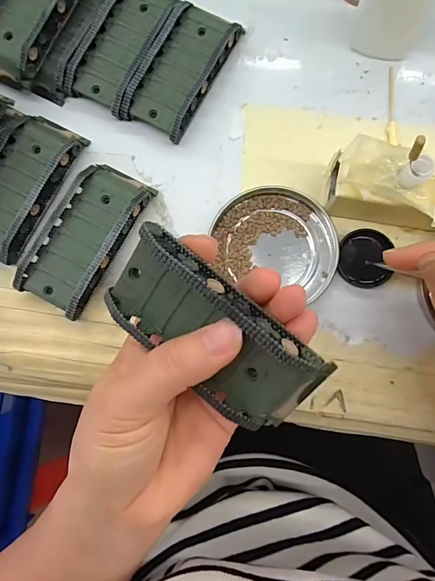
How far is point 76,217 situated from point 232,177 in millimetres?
104

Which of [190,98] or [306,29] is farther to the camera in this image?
[306,29]

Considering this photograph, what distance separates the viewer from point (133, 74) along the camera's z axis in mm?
247

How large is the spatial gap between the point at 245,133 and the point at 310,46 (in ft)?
0.261

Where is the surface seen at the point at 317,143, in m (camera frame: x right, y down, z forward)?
(0.067, -0.098, 0.255)

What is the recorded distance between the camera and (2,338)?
0.237 meters

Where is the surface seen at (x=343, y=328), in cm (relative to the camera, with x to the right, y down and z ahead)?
(7.8, 2.4, 23.6)

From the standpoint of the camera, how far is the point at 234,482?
0.341 m

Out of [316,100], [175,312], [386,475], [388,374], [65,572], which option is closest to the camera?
[175,312]

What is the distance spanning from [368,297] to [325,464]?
0.244 m

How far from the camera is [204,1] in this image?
27.5cm

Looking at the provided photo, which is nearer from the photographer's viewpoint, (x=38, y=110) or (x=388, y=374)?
(x=388, y=374)

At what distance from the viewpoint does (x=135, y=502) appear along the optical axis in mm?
165

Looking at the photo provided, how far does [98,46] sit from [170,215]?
0.414 feet

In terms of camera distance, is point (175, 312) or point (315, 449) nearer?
point (175, 312)

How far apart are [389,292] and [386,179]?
0.226 feet

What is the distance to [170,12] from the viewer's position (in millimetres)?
251

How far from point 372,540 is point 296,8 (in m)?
0.379

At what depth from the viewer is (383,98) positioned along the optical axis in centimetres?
25.7

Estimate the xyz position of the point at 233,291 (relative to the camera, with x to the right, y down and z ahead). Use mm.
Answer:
(7, 0, 159)

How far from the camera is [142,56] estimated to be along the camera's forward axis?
248 millimetres

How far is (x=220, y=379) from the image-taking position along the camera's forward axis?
164mm

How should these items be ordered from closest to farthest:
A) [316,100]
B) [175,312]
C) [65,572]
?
[175,312], [65,572], [316,100]
